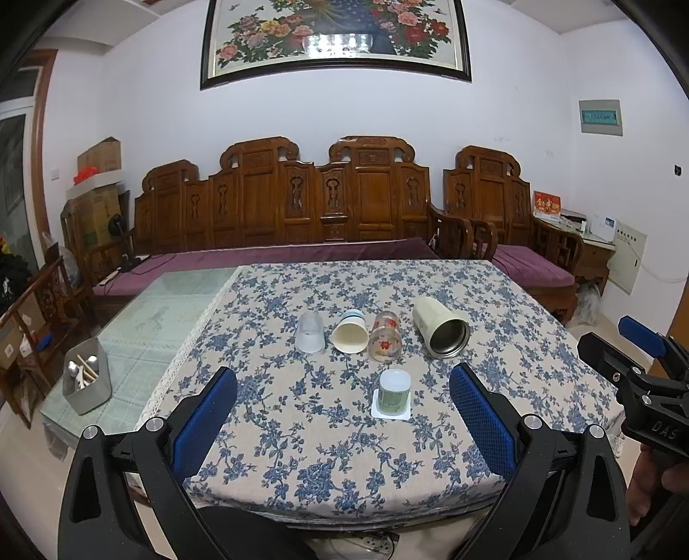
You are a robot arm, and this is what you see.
<question>Which is closer: the surface at column 427, row 387, the surface at column 218, row 467?</question>
<answer>I'd say the surface at column 218, row 467.</answer>
<question>I'm trying to figure out if the surface at column 308, row 154 or the surface at column 174, row 381 is closer to the camera. Which?</question>
<answer>The surface at column 174, row 381 is nearer the lens.</answer>
<question>Estimate how far from the lens the surface at column 200, row 132 is. Answer in centimetres.</question>
<answer>It's about 135 cm away.</answer>
<question>depth from camera for the surface at column 418, row 247
Answer in centimetres.</question>
<answer>141 cm.</answer>
<question>What's the spatial distance between the surface at column 218, row 467 and the surface at column 200, row 132 in centimetres?</question>
<answer>Around 189 cm, point to point.</answer>
<question>Camera distance of the surface at column 358, row 173 in centimetres?</question>
<answer>Depth: 148 cm.</answer>
<question>Not the pixel distance, the real one: how far is the surface at column 174, row 381 from the surface at column 308, row 154 in centimetres?</question>
<answer>About 147 cm apart.</answer>
